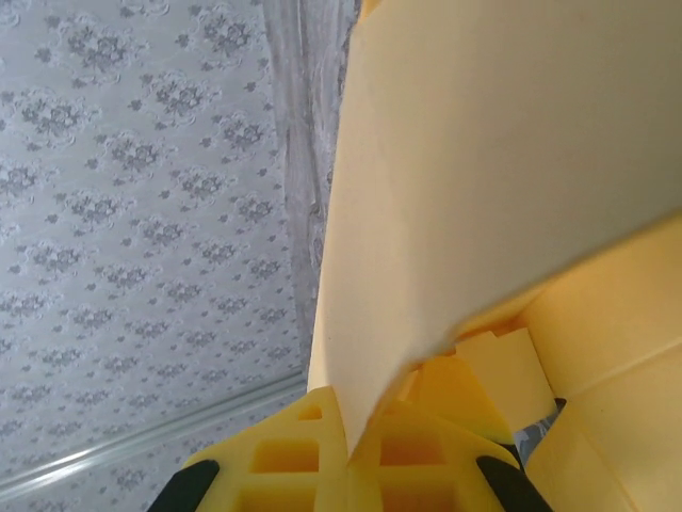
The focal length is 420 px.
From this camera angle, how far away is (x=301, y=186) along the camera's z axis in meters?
0.47

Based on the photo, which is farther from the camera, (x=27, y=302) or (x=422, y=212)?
(x=27, y=302)

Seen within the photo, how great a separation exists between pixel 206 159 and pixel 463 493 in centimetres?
53.1

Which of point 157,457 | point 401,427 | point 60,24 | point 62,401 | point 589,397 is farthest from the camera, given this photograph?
point 157,457

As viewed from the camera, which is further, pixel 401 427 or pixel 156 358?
pixel 156 358

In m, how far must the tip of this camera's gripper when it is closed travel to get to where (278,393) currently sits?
0.82

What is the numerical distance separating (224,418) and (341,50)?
755mm

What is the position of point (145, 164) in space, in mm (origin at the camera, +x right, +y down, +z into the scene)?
(-238, -110, 499)

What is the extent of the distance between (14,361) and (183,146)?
40.6cm

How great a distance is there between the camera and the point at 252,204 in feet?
1.95

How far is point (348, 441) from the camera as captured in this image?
0.07 meters

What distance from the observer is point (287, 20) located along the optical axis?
1.180 ft

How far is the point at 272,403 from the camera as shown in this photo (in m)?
0.85

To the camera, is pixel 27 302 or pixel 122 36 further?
pixel 27 302

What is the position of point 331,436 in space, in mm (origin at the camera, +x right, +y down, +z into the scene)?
(-2, 31, 71)

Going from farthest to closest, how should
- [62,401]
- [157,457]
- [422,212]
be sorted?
[157,457] → [62,401] → [422,212]

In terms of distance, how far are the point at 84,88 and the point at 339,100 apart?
29.7 cm

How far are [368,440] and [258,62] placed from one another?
0.50m

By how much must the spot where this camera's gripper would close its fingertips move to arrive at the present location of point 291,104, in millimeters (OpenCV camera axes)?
(-52, -187, 321)

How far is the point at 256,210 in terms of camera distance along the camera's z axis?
0.60 meters

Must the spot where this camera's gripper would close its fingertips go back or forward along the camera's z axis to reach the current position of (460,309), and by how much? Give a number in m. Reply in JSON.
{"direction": "back", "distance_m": 0.046}

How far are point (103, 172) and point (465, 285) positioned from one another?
1.760 ft

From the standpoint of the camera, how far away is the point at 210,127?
505mm

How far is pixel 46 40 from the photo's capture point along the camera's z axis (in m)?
0.39

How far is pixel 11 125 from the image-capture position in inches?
16.47

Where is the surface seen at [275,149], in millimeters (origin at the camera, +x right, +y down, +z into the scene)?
(-90, -143, 559)

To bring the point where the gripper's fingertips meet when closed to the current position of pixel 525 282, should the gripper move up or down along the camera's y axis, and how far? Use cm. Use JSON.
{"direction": "up", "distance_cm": 3.3}
